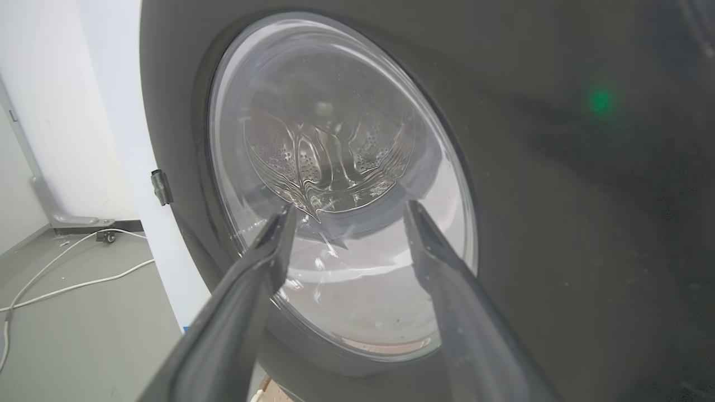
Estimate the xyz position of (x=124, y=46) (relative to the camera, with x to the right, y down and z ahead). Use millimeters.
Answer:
(-276, -177, 314)

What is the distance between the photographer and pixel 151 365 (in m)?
0.60

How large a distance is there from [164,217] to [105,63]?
0.22 meters

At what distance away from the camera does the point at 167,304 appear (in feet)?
2.50

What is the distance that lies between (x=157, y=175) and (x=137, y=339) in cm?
56.0

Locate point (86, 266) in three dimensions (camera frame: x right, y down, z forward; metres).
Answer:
(-0.903, 0.241, 0.885)

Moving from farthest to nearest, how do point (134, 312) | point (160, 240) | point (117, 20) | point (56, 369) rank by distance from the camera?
1. point (134, 312)
2. point (56, 369)
3. point (160, 240)
4. point (117, 20)

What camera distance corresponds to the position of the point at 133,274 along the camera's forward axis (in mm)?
861

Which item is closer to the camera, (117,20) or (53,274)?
(117,20)

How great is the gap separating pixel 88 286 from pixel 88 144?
469 millimetres

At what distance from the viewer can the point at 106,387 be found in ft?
1.81

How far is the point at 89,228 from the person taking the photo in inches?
39.24

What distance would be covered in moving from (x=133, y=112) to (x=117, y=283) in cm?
75.9

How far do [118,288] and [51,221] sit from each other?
0.51 metres

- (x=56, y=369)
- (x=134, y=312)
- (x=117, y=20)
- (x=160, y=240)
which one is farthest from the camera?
(x=134, y=312)

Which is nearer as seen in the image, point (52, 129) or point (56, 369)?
point (56, 369)

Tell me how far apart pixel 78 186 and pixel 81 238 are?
206mm

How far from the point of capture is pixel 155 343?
0.65 metres

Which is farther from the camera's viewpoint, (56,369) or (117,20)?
(56,369)

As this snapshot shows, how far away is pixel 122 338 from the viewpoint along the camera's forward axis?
2.160 ft

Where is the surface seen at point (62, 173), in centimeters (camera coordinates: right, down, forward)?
(-104.1, -7.3, 92.6)

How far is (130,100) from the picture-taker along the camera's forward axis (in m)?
0.34

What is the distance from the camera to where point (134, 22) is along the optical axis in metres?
0.30
